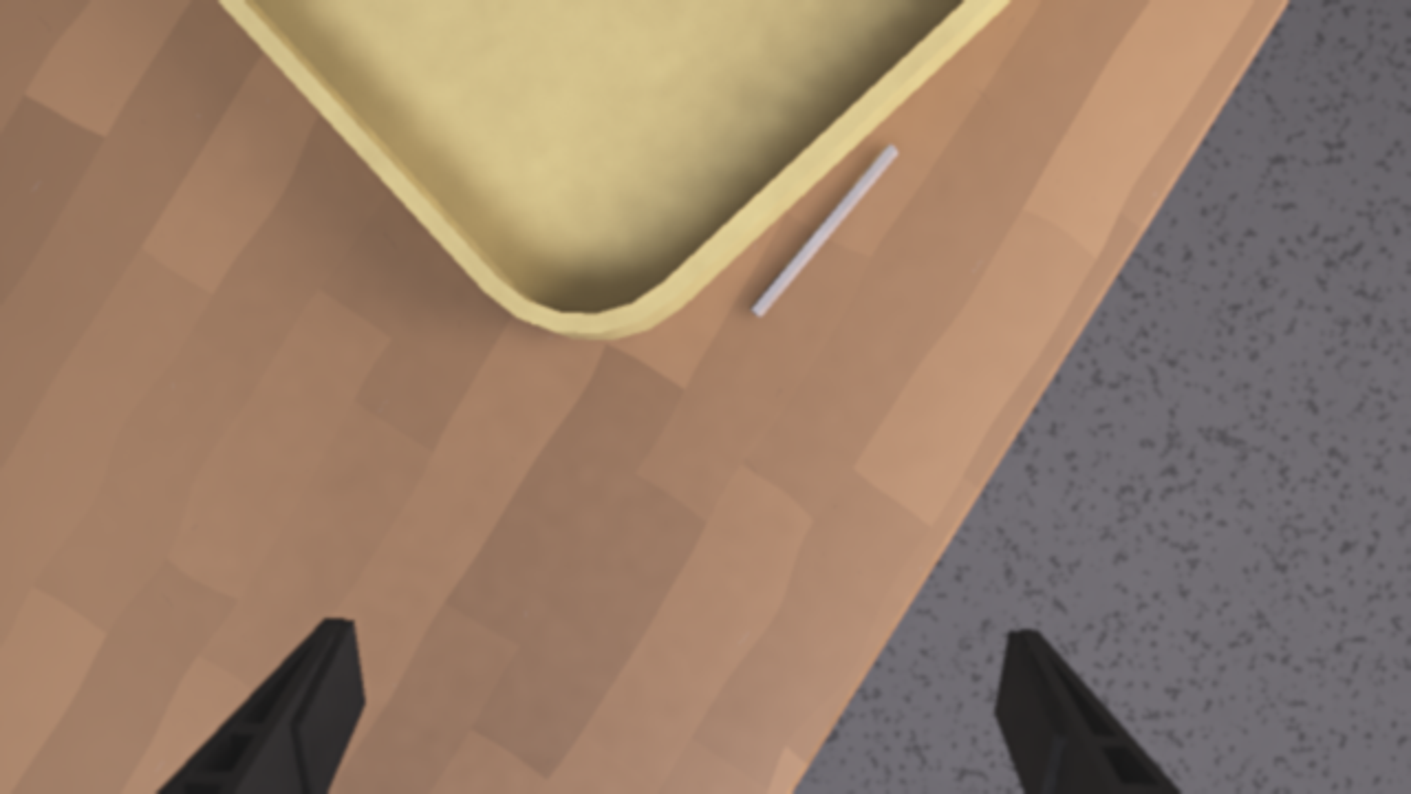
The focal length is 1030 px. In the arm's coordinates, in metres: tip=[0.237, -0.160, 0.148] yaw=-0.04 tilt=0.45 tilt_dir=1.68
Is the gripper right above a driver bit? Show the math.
Driver bit: at (823, 230)
Spot straight below the gripper: (729, 515)
Gap right in the picture ≈ 0.033 m
Gap up in the picture ≈ 0.106 m
Picture right, in the arm's axes = (cos(yaw), sin(yaw)) = (cos(-0.04), sin(-0.04)) = (0.999, -0.040)
Picture up, in the arm's axes = (-sin(yaw), cos(yaw)) = (0.040, 0.999)
Move = gap right × picture right + gap up × picture up = 0.033 × (0.999, -0.040) + 0.106 × (0.040, 0.999) = (0.037, 0.105) m
Target = tip + move = (0.237, -0.160) + (0.037, 0.105) = (0.274, -0.055) m
Distance to move = √(0.037² + 0.105²) = 0.111 m
Lined up (within 0.02 m)? 0.111 ≥ 0.02, so no
